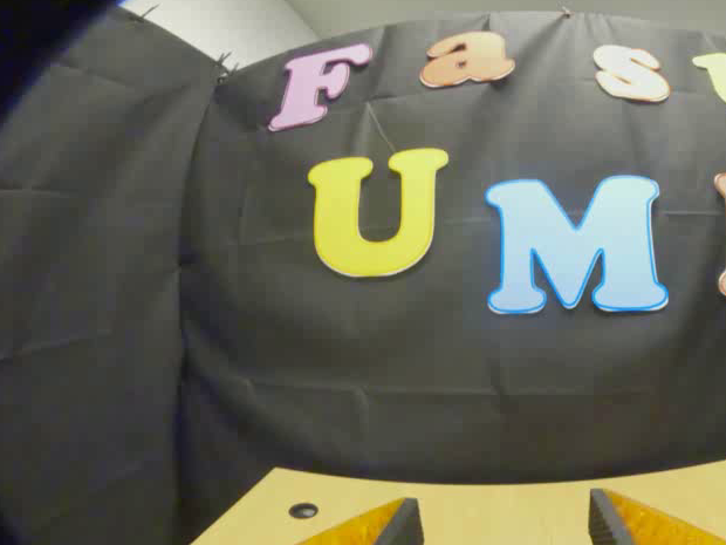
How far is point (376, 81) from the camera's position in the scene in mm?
1084

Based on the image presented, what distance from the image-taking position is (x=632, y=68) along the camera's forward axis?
2.576 feet

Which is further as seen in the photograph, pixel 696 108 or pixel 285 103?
pixel 285 103

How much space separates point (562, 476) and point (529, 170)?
878 millimetres

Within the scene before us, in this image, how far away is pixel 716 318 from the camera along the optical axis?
612 millimetres

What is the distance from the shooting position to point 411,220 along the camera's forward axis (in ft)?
3.012

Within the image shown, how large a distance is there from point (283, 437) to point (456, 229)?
75.6cm

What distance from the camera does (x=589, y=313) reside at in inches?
28.85

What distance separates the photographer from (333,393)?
2.924 ft

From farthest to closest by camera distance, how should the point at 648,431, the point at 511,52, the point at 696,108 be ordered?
the point at 511,52 > the point at 696,108 > the point at 648,431

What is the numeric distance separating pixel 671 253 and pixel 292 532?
1.091 metres

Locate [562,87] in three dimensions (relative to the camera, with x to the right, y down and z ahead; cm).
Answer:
(50.7, -65.7, 88.2)

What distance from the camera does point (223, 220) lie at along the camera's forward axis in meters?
1.118

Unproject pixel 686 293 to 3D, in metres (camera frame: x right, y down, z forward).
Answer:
(0.754, 0.025, 0.648)

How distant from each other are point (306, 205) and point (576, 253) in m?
0.715

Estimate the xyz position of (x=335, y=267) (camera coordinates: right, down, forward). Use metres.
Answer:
(-0.070, -0.015, 0.950)

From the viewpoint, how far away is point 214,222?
1129 mm

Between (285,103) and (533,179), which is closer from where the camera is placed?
(533,179)

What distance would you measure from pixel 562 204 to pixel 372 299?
1.740ft

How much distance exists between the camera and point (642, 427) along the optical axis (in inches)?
24.41

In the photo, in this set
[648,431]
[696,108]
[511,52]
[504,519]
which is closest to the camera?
[504,519]

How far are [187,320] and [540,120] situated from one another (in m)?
1.201
